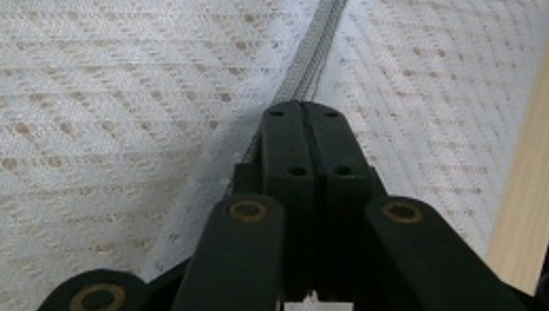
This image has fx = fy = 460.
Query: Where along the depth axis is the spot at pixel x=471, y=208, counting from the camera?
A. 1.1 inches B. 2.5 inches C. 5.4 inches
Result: C
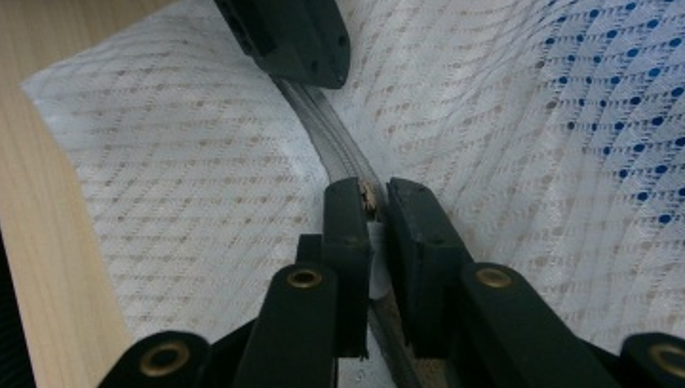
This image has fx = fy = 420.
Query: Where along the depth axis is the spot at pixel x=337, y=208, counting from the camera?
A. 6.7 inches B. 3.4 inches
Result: B
